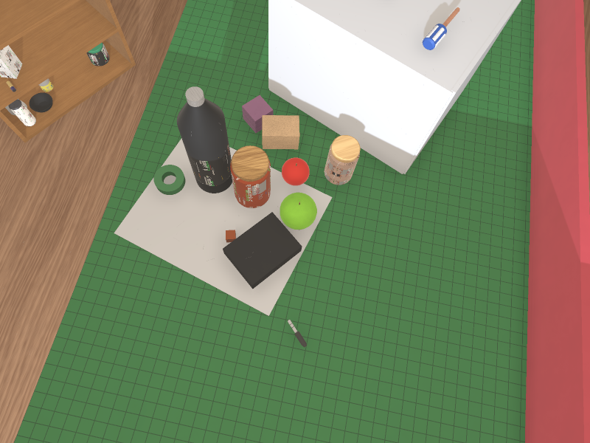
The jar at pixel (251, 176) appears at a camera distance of 89.3 cm.
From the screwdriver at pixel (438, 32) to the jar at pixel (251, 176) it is 43.0 cm.
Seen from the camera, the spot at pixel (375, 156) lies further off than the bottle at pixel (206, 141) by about 26.6 cm.
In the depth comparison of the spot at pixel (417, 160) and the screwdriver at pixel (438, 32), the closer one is the screwdriver at pixel (438, 32).
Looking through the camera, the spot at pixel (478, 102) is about 117.3 cm away.
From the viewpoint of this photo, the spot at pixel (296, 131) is 104.1 cm away.
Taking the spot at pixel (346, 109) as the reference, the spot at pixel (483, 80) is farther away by 18.1 cm.
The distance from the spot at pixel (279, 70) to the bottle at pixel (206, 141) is 33.1 cm.
